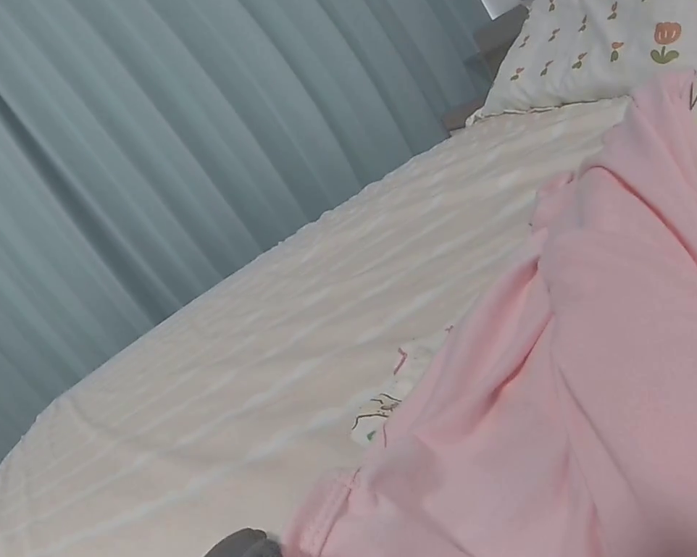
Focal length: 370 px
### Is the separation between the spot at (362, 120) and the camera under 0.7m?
No.

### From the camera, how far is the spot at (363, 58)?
1248mm.

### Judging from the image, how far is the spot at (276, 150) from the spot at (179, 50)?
468mm.

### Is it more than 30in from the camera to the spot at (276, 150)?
Yes.

